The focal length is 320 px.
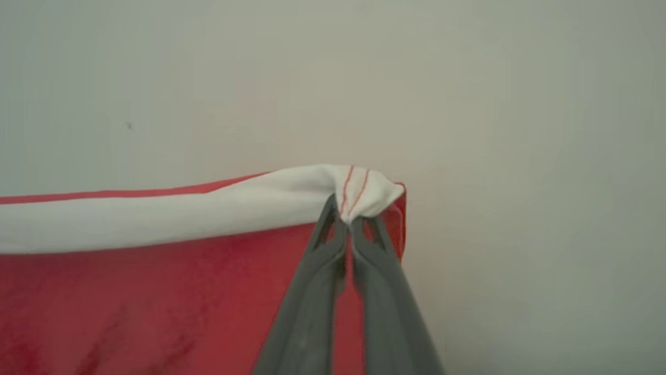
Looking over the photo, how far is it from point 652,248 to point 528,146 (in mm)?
135

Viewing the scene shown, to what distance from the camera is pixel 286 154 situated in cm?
29.3

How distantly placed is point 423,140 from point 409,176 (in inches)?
1.32

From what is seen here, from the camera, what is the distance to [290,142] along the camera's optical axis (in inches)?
11.24

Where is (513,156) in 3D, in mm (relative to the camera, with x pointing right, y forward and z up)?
(143, 243, 25)

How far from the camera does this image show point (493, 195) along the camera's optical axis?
0.823 feet

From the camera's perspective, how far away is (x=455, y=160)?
0.256 m

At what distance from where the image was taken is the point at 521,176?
0.245m

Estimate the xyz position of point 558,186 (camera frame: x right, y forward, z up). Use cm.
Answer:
(17.9, 24.0, 0.1)

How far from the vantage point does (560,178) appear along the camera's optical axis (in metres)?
0.238

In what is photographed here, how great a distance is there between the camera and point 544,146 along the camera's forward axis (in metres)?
0.233

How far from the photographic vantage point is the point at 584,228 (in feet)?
0.784

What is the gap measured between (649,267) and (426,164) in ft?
0.665

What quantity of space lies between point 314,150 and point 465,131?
0.127 metres

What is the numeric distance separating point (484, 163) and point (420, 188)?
5.5cm

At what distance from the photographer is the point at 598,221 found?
237 mm

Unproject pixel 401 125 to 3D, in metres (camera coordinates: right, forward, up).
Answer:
(0.055, 0.257, 0.050)
